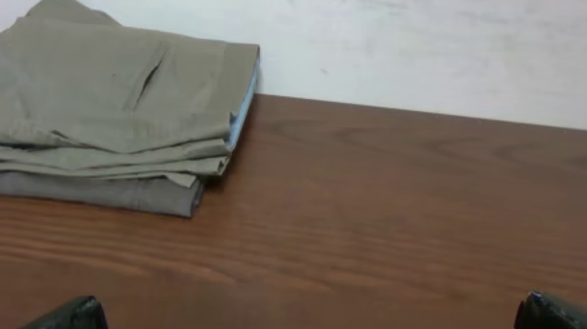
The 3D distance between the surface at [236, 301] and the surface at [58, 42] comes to 37.2 cm.
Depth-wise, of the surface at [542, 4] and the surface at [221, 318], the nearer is the surface at [221, 318].
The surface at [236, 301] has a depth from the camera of 30.8 cm.
